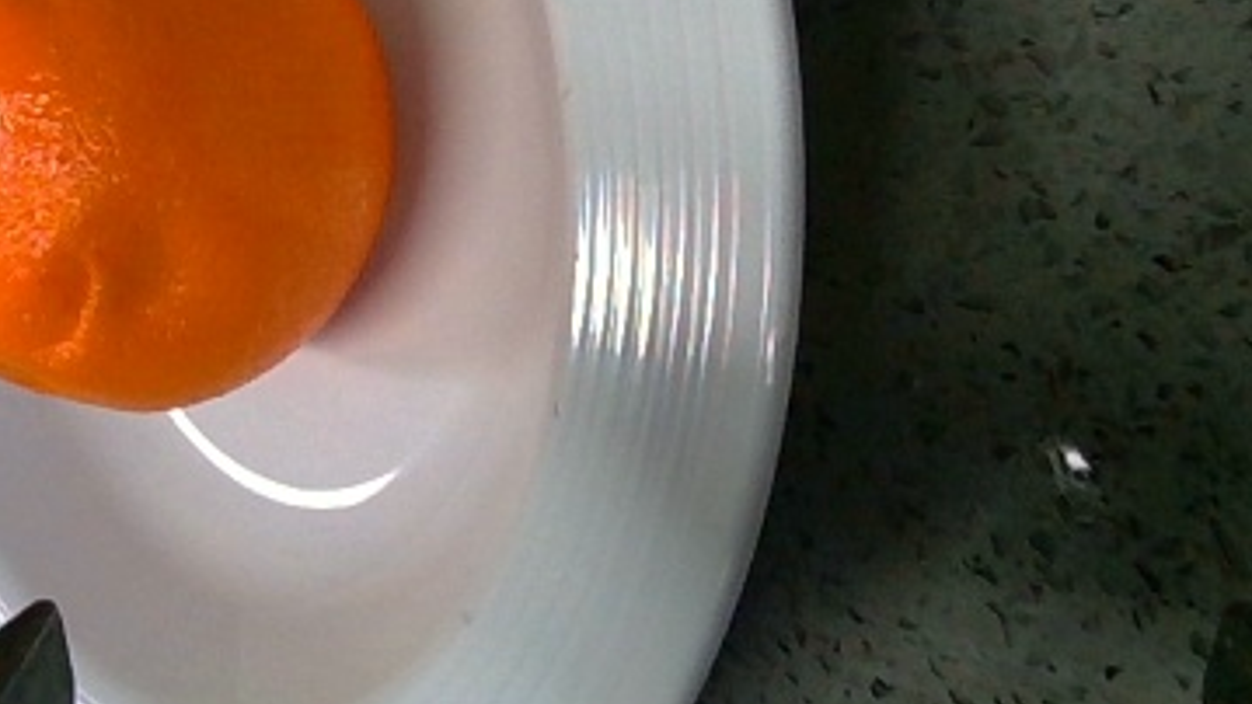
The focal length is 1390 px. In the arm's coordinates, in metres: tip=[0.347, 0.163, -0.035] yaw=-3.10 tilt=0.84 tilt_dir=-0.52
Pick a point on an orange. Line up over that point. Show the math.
Orange: pixel (120, 106)
Spot straight below the gripper: (1000, 494)
Gap right in the picture ≈ -0.077 m
Gap up in the picture ≈ 0.039 m
Picture right, in the arm's axes = (cos(yaw), sin(yaw)) = (cos(-3.10), sin(-3.10)) = (-0.999, -0.042)
Picture up, in the arm's axes = (-sin(yaw), cos(yaw)) = (0.042, -0.999)
Move = gap right × picture right + gap up × picture up = -0.077 × (-0.999, -0.042) + 0.039 × (0.042, -0.999) = (0.079, -0.036) m
New position = tip + move = (0.347, 0.163) + (0.079, -0.036) = (0.426, 0.127) m
Distance to move = √(0.079² + (-0.036)²) = 0.087 m
Lined up before moving (within 0.02 m)? 0.087 ≥ 0.02, so no
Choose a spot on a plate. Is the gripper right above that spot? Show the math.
Plate: pixel (399, 601)
Spot straight below the gripper: (1000, 494)
Gap right in the picture ≈ -0.073 m
Gap up in the picture ≈ -0.024 m
Picture right, in the arm's axes = (cos(yaw), sin(yaw)) = (cos(-3.10), sin(-3.10)) = (-0.999, -0.042)
Picture up, in the arm's axes = (-sin(yaw), cos(yaw)) = (0.042, -0.999)
Move = gap right × picture right + gap up × picture up = -0.073 × (-0.999, -0.042) + (-0.024) × (0.042, -0.999) = (0.072, 0.027) m
New position = tip + move = (0.347, 0.163) + (0.072, 0.027) = (0.419, 0.190) m
Distance to move = √(0.072² + 0.027²) = 0.077 m
Lined up (within 0.02 m)? 0.077 ≥ 0.02, so no
